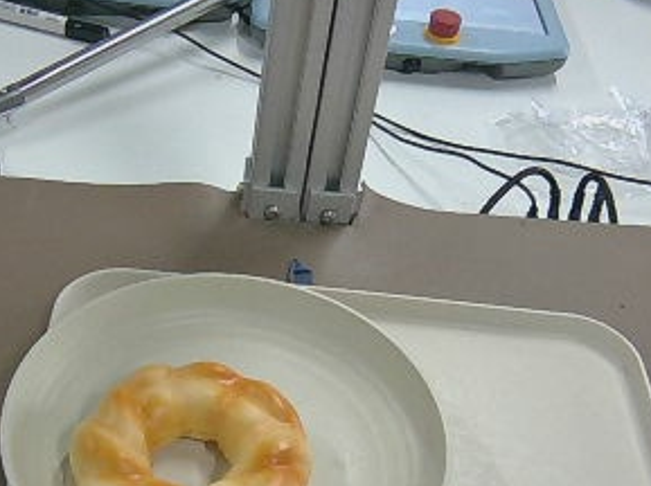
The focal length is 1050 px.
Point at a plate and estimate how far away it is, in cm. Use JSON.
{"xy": [357, 390], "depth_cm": 51.5}
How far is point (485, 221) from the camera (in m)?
0.645
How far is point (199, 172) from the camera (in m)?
0.824
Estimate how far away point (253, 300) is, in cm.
53.3
